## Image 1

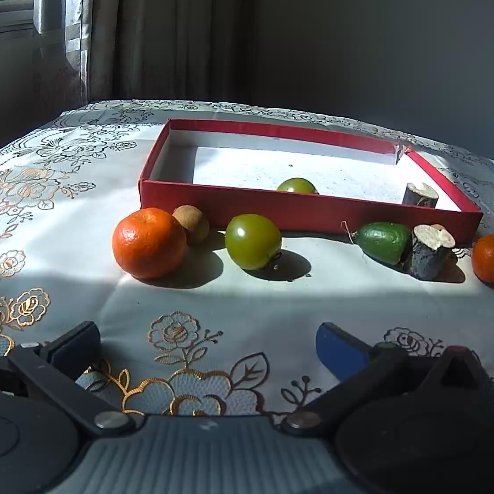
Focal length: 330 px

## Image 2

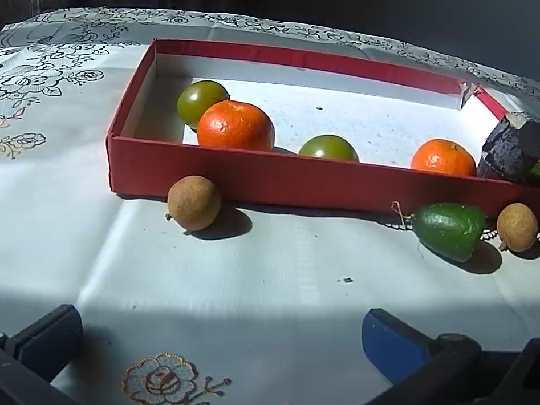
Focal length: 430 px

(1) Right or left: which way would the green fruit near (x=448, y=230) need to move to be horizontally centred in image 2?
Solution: left
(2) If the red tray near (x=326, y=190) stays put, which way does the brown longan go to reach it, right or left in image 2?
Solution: right
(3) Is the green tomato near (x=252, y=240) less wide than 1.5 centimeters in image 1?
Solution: no
